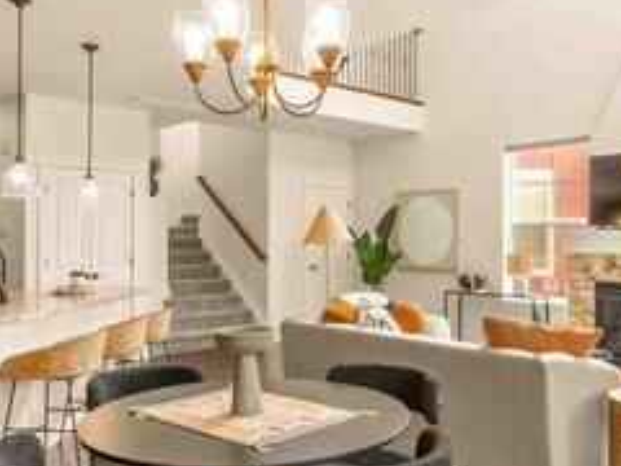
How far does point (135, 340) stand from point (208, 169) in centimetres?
554

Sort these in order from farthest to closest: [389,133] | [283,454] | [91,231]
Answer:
[389,133]
[91,231]
[283,454]

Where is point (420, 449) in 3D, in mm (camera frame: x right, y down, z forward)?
(326, 632, 2068)

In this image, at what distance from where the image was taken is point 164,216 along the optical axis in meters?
8.08

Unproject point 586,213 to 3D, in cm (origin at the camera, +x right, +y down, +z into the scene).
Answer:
(288, -20, 730)

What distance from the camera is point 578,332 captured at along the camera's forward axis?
374 cm

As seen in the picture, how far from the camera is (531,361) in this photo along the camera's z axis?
3.26m

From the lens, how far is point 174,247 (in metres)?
9.52

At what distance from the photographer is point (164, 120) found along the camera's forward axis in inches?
313

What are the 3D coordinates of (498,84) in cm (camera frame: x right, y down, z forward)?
(212, -167, 787)

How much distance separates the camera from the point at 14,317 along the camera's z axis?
3895mm

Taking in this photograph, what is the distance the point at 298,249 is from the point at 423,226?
61.0 inches

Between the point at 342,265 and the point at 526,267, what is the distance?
2.44 meters

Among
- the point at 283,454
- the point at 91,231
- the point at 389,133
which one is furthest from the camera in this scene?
the point at 389,133

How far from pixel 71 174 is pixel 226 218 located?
267cm

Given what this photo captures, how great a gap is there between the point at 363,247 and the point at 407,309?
11.2 ft

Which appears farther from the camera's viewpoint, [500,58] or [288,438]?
[500,58]

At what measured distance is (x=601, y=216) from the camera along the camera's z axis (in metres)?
6.78

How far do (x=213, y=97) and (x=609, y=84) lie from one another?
3886 millimetres

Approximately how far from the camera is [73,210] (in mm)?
6903

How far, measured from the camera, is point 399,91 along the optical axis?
8.79 m

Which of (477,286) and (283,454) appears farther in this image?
(477,286)
